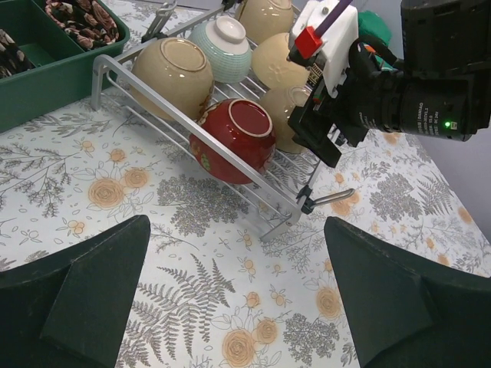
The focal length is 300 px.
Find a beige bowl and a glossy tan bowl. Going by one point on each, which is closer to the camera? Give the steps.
Beige bowl: pixel (173, 65), depth ~ 36.1 cm
Glossy tan bowl: pixel (280, 101), depth ~ 44.5 cm
Comparison: 36.1 < 44.5
Closer: beige bowl
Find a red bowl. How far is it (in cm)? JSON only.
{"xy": [239, 123], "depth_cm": 35.3}
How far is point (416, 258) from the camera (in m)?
0.091
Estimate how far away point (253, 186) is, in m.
0.456
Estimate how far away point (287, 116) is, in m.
0.430
